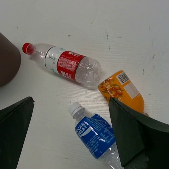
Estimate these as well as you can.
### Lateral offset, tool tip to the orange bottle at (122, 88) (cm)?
Right 8.7 cm

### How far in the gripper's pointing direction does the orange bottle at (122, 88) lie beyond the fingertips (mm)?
75 mm

